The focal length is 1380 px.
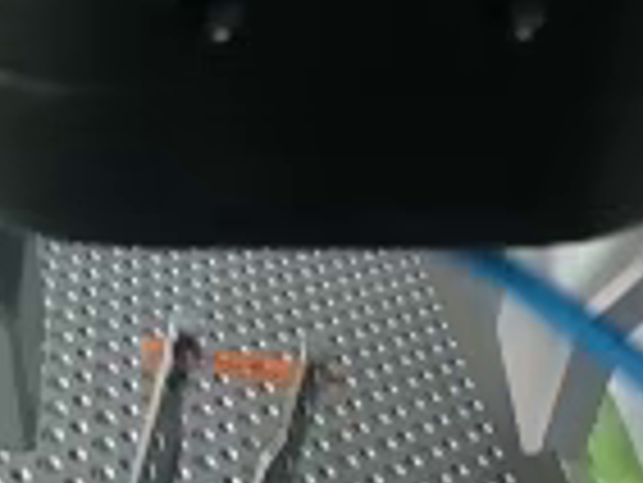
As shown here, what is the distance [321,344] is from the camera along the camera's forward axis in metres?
0.651

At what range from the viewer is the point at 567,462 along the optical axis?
608 millimetres

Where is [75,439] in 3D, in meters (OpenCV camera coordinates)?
(-0.094, 0.075, 0.518)

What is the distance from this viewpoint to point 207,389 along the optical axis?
0.581 metres

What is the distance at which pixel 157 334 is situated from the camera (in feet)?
2.016

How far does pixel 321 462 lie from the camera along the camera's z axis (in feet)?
1.811

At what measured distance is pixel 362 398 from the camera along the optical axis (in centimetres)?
61.4

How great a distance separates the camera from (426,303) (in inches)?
28.67

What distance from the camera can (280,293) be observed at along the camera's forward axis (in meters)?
0.693

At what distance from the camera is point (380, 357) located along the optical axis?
0.654 metres
